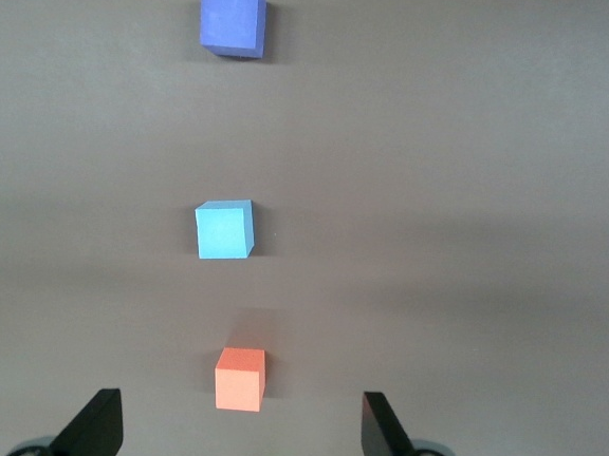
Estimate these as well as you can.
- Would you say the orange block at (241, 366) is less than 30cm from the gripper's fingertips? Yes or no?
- No.
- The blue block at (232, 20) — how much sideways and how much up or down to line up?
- Left 2.9cm; up 26.7cm.
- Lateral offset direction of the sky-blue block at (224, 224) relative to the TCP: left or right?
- Left.
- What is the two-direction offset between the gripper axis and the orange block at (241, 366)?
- Left 2.9cm; down 14.3cm.
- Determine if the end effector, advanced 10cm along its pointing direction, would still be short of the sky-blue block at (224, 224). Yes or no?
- Yes.
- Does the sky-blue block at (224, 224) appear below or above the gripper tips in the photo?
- Above.
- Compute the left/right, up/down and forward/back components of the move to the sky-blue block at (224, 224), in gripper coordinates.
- Left 4.4cm; up 5.4cm; forward 33.3cm.
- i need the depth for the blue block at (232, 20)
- Approx. 41.9cm.
